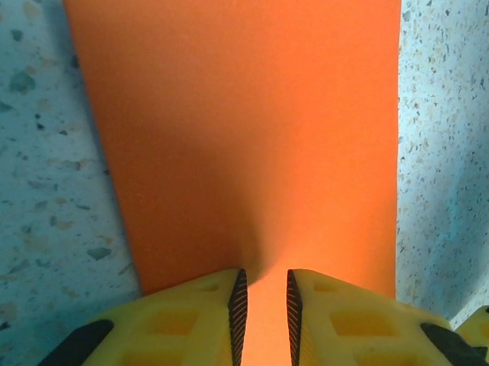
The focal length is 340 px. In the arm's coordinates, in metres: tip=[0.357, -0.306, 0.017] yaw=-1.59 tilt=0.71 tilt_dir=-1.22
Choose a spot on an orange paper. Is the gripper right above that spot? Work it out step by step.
Orange paper: pixel (244, 102)
Spot straight below the gripper: (254, 277)
Error right in the picture: about -0.004 m
Error up in the picture: about 0.050 m
Picture right, in the arm's axes = (cos(yaw), sin(yaw)) = (cos(-1.59), sin(-1.59)) = (-0.019, -1.000)
Picture up, in the arm's axes = (-sin(yaw), cos(yaw)) = (1.000, -0.019)
Move = error right * picture right + error up * picture up = -0.004 * (-0.019, -1.000) + 0.050 * (1.000, -0.019) = (0.050, 0.003) m
New position = tip + move = (0.357, -0.306) + (0.050, 0.003) = (0.407, -0.303) m
Length of the move = sqrt(0.050^2 + 0.003^2) = 0.050 m
Lined up (within 0.02 m)? 0.050 >= 0.02, so no
